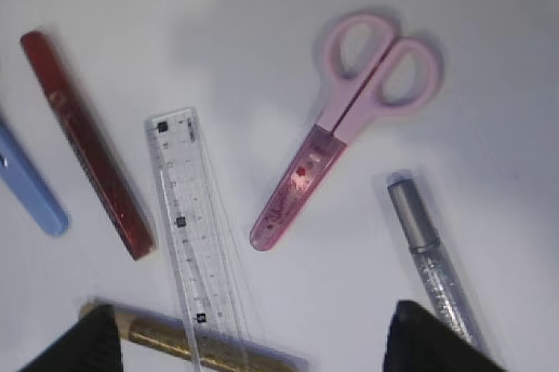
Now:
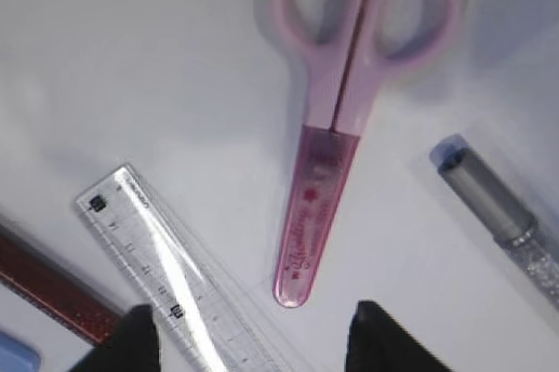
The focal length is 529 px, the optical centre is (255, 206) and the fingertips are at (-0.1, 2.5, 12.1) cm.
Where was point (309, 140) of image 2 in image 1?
[315, 134]
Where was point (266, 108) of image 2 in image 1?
[295, 105]
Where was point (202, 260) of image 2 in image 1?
[212, 193]
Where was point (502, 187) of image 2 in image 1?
[423, 212]
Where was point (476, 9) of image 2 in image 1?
[446, 93]
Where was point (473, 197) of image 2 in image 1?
[403, 212]
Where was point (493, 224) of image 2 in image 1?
[409, 233]
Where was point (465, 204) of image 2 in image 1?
[397, 215]
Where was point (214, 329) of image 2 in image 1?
[199, 245]
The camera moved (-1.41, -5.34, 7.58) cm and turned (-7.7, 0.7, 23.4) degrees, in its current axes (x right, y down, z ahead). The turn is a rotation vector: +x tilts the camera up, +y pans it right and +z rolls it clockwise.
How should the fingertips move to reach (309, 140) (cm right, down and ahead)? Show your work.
Match in image 1: (315, 134)
Lens distortion: small
Corrected for the turn = (315, 134) rotated by (7.7, -0.7, -23.4) degrees = (261, 44)
Parallax in y = 44 - 140 = -96 px
Pixels from centre = 44 - 206 = -162 px
Depth = (focal length · move down - pixels from centre · move ahead) / parallax = (529 · (-5.34) - (-162) · 7.58) / (-96) = (-2824.86 - (-1227.96)) / (-96) = -1596.9 / (-96) = 16.6 cm
Right of the camera = (x - centre x) · depth / focal length = (309 - 255) · 16.6 / 529 = 1.7 cm
Down from the camera = (y - centre y) · depth / focal length = (140 - 206) · 16.6 / 529 = -2.1 cm
Offset = (right, down, depth) - fingertips = (1.7, -2.1, 16.6) - (-0.1, 2.5, 12.1) = (1.8, -4.6, 4.5) cm
Between the fingers? no
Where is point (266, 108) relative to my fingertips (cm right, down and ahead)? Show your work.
Match in image 1: (295, 105)
Lens distortion: small
Corrected for the turn = (295, 105) rotated by (7.7, -0.7, -23.4) degrees = (230, 24)
Parallax in y = 24 - 108 = -84 px
Pixels from centre = 24 - 206 = -182 px
Depth = (focal length · move down - pixels from centre · move ahead) / parallax = (529 · (-5.34) - (-182) · 7.58) / (-84) = (-2824.86 - (-1379.56)) / (-84) = -1445.3 / (-84) = 17.2 cm
Right of the camera = (x - centre x) · depth / focal length = (266 - 255) · 17.2 / 529 = 0.4 cm
Down from the camera = (y - centre y) · depth / focal length = (108 - 206) · 17.2 / 529 = -3.2 cm
Offset = (right, down, depth) - fingertips = (0.4, -3.2, 17.2) - (-0.1, 2.5, 12.1) = (0.5, -5.7, 5.1) cm
Between the fingers? no
